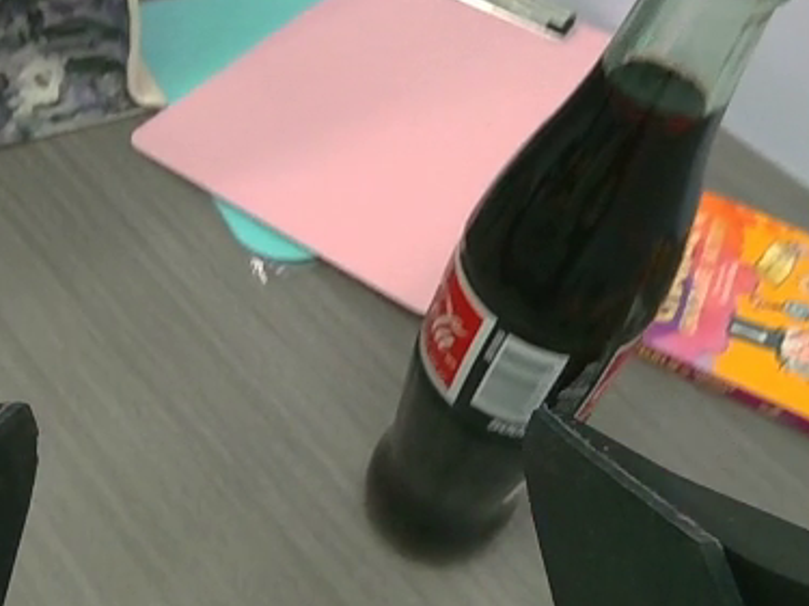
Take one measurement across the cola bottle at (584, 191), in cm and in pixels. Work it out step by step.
Physical size ≈ 4.8 cm
Edges: (517, 158), (685, 242)
Apparent size = √((685 − 517)² + (242 − 158)²) = 188 px
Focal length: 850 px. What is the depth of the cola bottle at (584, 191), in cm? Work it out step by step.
Depth = focal length × physical size ÷ apparent size = 850 × 4.8 ÷ 188 = 21.7 cm
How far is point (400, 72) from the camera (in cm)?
56.0
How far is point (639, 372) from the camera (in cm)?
43.8
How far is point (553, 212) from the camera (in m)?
0.213
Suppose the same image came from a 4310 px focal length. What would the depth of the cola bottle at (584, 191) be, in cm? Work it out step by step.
Depth = focal length × physical size ÷ apparent size = 4310 × 4.8 ÷ 188 = 110.0 cm
